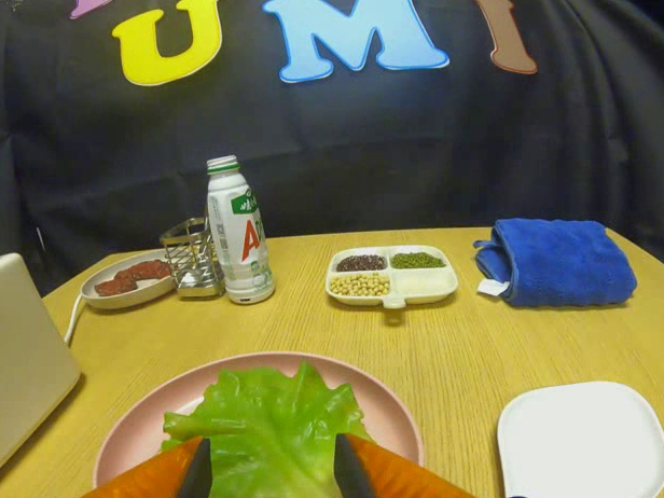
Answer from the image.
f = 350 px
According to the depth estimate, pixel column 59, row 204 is 784mm from the camera.
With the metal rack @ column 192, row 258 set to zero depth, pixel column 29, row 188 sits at 318mm.
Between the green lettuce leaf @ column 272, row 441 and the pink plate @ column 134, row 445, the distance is 121mm.
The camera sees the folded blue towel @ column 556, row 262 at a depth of 359mm.
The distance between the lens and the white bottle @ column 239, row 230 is 411mm.
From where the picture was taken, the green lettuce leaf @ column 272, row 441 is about 160mm away.
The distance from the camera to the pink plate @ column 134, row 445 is 186mm.
